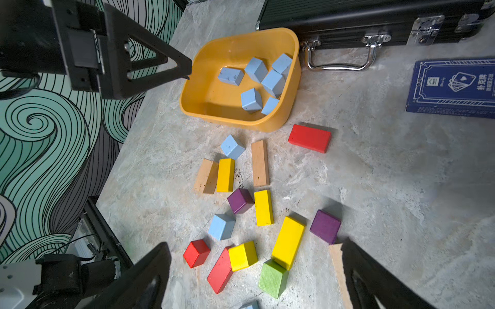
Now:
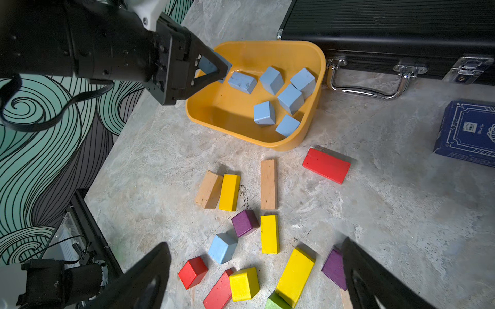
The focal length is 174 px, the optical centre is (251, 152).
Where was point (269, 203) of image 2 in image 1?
[260, 179]
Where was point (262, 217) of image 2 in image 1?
[255, 193]
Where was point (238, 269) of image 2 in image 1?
[237, 244]
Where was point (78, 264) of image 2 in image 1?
[93, 261]
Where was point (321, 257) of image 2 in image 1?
[311, 221]
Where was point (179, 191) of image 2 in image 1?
[181, 183]
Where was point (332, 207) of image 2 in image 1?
[318, 175]
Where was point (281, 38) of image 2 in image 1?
[259, 29]
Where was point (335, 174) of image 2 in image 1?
[318, 145]
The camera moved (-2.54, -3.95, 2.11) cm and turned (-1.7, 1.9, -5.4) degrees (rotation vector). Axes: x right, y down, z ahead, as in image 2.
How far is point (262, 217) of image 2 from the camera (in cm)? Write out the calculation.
Same point in image 1: (255, 193)
Lens distortion: small
With the camera's turn undone = (255, 193) rotated by (1.7, -1.9, 5.4) degrees = (246, 188)
Parallax in y = 188 - 217 = -29 px
Pixels from centre = 188 - 152 = 36 px
Depth = (focal length * move down - pixels from centre * move ahead) / parallax = (174 * (-3.95) - 36 * 2.11) / (-29) = (-687.3 - 75.96) / (-29) = -763.26 / (-29) = 26.3 cm
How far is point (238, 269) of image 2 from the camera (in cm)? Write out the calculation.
Same point in image 1: (237, 244)
Lens distortion: small, but non-square pixels can throw off triangulation
Depth ~ 27.7 cm
